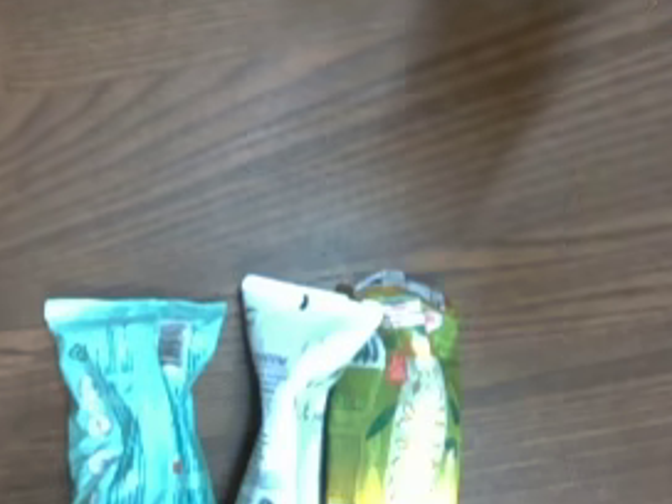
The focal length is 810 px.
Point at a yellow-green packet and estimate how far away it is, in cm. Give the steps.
Position in the image: (391, 492)
Opposite edges: (329, 424), (459, 429)
Span in the image = √((459 - 329)² + (429 - 424)²) = 130 px
Real span ≈ 6.0 cm
Depth = focal length × real span / span in the image = 810 × 6.0 / 130 = 37.4 cm
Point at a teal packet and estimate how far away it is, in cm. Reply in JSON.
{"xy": [134, 344], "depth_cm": 37.9}
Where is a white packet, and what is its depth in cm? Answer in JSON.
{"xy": [310, 324], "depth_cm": 36.5}
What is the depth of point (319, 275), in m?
0.42
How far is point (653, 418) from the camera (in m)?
0.41
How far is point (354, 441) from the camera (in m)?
0.37
